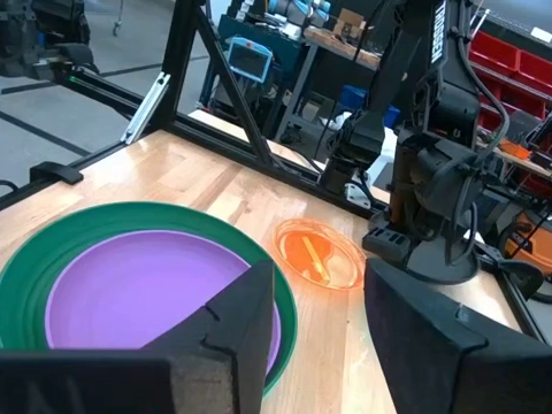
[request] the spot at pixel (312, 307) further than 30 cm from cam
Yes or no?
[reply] Yes.
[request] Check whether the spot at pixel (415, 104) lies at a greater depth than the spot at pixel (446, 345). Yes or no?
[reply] Yes.
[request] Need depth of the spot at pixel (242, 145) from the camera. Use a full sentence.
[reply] The depth of the spot at pixel (242, 145) is 75.4 cm.
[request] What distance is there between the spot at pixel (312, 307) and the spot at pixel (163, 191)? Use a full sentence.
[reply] The straight-line distance between the spot at pixel (312, 307) and the spot at pixel (163, 191) is 27.7 cm.
